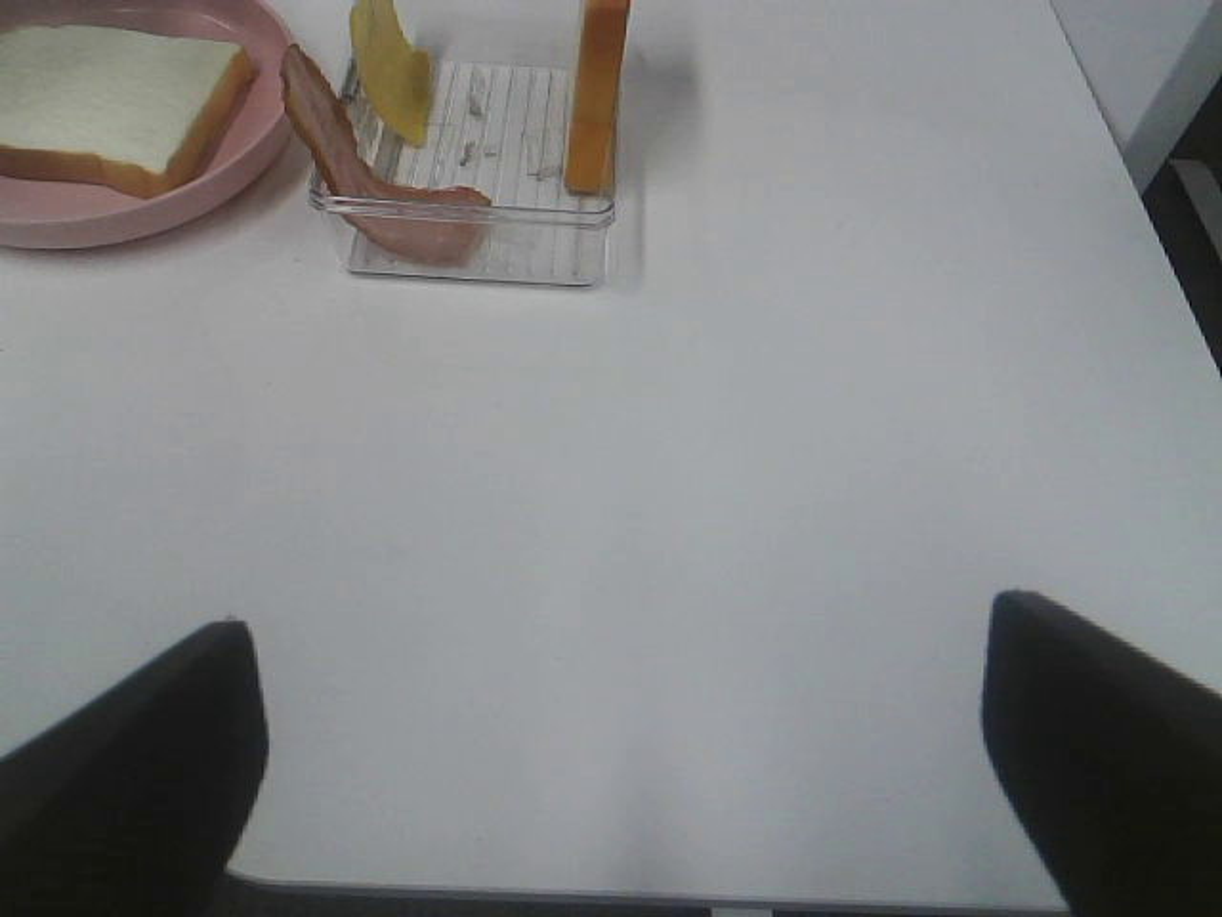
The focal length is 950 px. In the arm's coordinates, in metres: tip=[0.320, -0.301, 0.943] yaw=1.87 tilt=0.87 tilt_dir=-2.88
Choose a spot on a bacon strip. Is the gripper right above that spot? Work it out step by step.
Bacon strip: at (443, 243)
Going straight down, the gripper lands at: (560, 844)
Gap right in the image ~ -0.059 m
Gap up in the image ~ 0.253 m
Image right, in the arm's axes = (cos(yaw), sin(yaw)) = (cos(1.87), sin(1.87)) = (-0.295, 0.956)
Image up, in the arm's axes = (-sin(yaw), cos(yaw)) = (-0.956, -0.295)
Move = gap right * image right + gap up * image up = -0.059 * (-0.295, 0.956) + 0.253 * (-0.956, -0.295) = (-0.224, -0.131) m
Target = tip + move = (0.320, -0.301) + (-0.224, -0.131) = (0.096, -0.432) m
Distance to move = sqrt((-0.224)**2 + (-0.131)**2) = 0.259 m
Lined up (within 0.02 m)? 0.259 >= 0.02, so no
